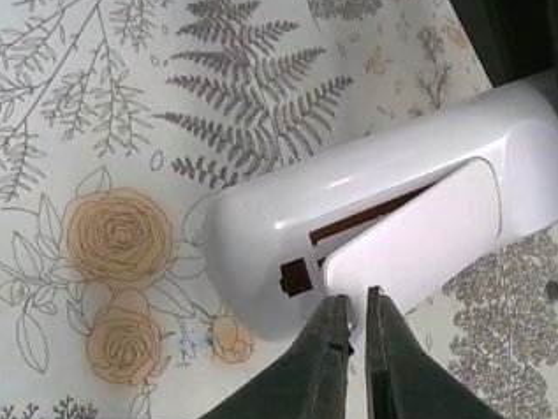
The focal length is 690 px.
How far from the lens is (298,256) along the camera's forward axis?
16.9 centimetres

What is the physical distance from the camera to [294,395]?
0.303 feet

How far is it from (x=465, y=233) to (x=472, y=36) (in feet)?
0.212

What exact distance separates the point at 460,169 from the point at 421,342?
0.074m

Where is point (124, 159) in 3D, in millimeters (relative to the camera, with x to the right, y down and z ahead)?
(-60, -19, 279)

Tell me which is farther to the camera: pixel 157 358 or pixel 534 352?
pixel 534 352

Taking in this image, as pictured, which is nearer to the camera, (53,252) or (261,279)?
(261,279)

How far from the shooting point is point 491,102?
0.180 meters

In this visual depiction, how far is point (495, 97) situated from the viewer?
18.2 centimetres

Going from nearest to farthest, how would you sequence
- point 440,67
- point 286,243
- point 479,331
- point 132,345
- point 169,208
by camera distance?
1. point 286,243
2. point 132,345
3. point 169,208
4. point 479,331
5. point 440,67

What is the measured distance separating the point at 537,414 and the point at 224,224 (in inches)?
8.52

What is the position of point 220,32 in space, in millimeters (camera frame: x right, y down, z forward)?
(-25, -80, 318)

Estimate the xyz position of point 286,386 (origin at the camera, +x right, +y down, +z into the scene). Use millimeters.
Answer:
(1, 24, 95)

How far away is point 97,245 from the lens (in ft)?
0.863

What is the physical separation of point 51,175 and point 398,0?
0.682ft

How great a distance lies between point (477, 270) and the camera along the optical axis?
0.328 metres

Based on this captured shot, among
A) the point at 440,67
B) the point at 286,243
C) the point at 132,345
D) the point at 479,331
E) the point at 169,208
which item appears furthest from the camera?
the point at 440,67

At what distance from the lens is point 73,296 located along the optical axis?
25.3 centimetres

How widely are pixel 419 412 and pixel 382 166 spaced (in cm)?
9.6

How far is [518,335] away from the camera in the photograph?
32.4 cm

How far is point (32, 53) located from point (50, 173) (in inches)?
1.98

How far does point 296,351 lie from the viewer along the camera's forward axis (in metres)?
0.110

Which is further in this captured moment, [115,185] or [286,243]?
[115,185]
